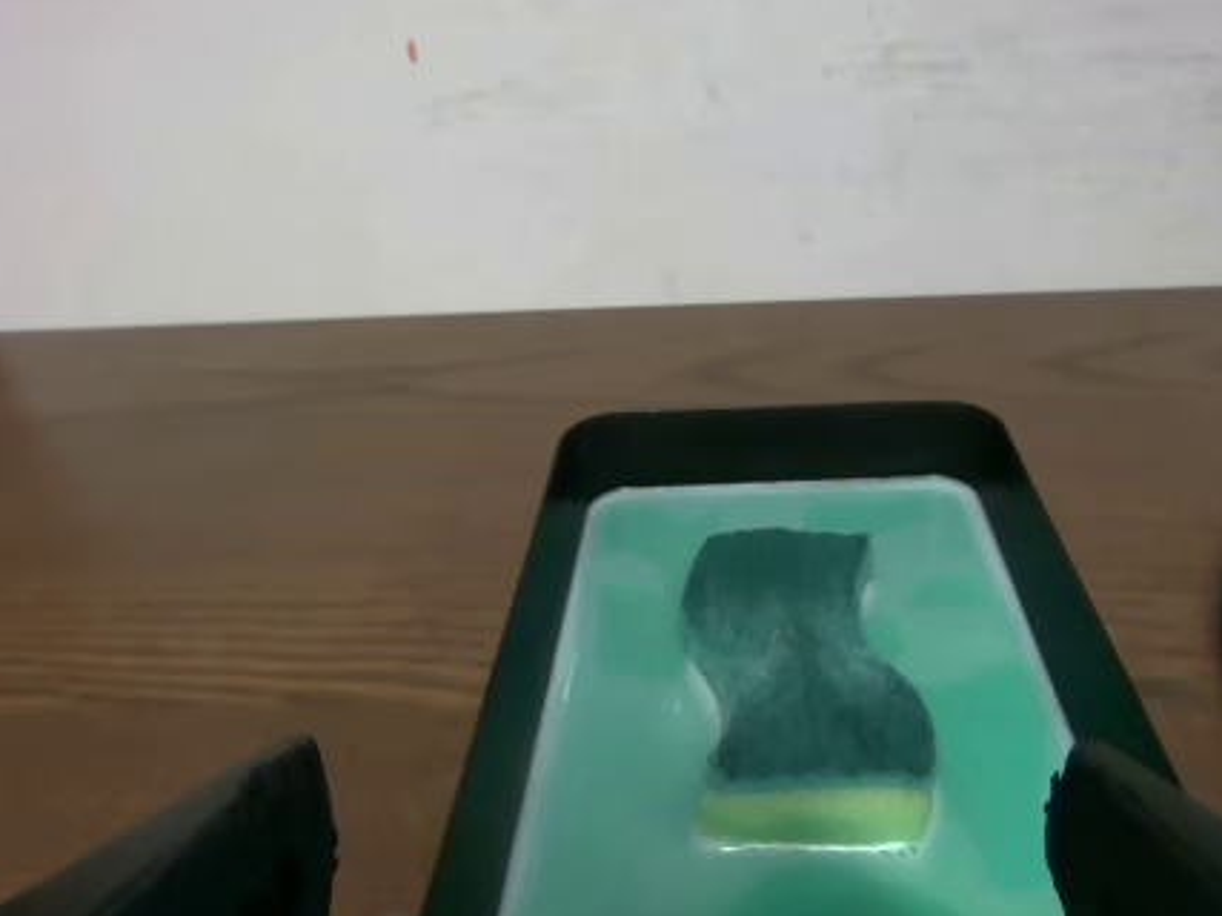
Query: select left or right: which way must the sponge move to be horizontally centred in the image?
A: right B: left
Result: B
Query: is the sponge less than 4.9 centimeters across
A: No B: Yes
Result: A
